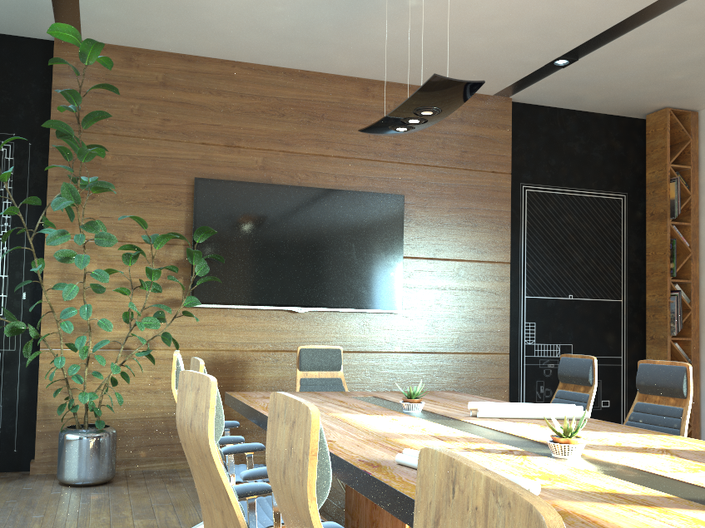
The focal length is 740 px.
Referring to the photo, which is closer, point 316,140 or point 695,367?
point 316,140

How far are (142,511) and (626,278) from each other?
5.75m

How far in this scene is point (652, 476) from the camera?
2.51 meters

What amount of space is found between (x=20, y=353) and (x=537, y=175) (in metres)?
5.38

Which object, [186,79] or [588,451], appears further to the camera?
[186,79]

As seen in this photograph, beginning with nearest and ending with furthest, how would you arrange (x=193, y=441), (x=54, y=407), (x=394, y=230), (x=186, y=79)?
(x=193, y=441) → (x=54, y=407) → (x=186, y=79) → (x=394, y=230)

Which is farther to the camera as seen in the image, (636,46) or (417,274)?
(417,274)

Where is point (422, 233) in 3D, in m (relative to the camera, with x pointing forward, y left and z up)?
(7.35, -0.69, 0.31)

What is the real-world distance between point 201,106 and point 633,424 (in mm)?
4512

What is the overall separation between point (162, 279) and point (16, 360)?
1.38m

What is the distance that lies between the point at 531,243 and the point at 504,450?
516 centimetres

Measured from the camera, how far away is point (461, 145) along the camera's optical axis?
24.8 feet

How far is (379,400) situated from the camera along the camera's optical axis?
4.91 metres

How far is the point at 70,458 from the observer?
5.58m

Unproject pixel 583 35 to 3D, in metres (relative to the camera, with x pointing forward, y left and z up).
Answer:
(6.13, -1.90, 1.88)

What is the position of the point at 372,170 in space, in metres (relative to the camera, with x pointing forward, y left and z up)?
(7.22, -0.19, 0.92)

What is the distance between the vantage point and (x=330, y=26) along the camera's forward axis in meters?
6.04

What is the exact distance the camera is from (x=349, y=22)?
5.95 m

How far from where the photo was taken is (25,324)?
5788 millimetres

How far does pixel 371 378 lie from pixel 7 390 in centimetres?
322

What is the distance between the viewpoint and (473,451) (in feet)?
9.60

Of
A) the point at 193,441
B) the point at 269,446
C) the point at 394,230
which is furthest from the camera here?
the point at 394,230

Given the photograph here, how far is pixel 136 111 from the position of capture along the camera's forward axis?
6534 millimetres
